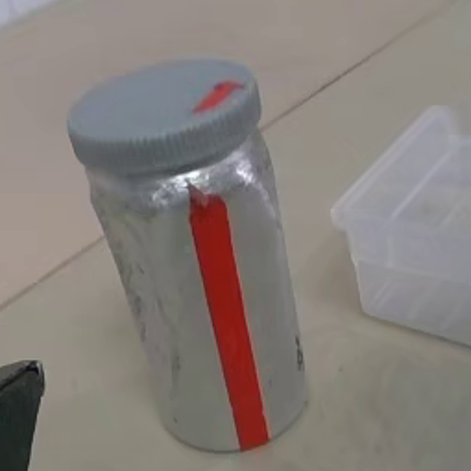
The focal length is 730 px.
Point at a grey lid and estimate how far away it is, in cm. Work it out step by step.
Pixel: (163, 113)
Endpoints: (68, 138), (258, 100)
Apparent size = sqrt((258 - 68)^2 + (138 - 100)^2) = 194 px
Actual size: about 5.0 cm
Distance = focal length * actual size / apparent size = 730 * 5.0 / 194 = 18.8 cm
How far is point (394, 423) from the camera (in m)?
0.243
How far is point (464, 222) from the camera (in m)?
0.316
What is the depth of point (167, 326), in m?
0.218
